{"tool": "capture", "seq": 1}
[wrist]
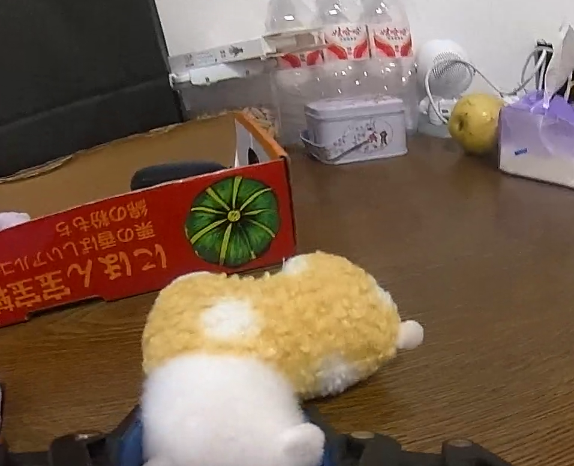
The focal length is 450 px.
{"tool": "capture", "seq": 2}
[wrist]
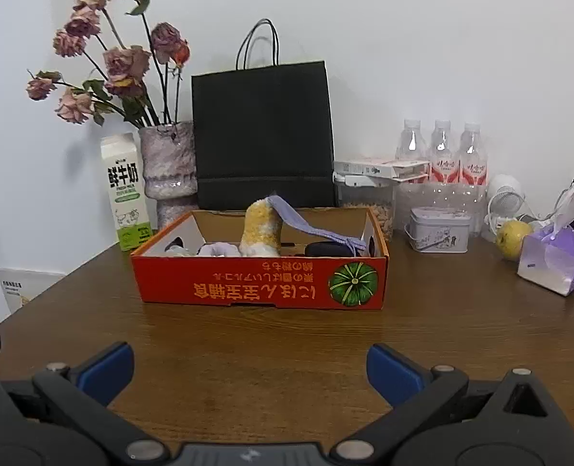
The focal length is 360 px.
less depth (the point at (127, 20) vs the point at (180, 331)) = the point at (180, 331)
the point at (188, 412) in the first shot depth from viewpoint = 4.1 inches
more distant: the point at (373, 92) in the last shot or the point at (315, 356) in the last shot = the point at (373, 92) in the last shot
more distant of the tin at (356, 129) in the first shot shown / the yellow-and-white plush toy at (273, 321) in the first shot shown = the tin
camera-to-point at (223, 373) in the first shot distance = 4.7 inches
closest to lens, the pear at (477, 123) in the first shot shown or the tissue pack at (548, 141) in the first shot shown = the tissue pack
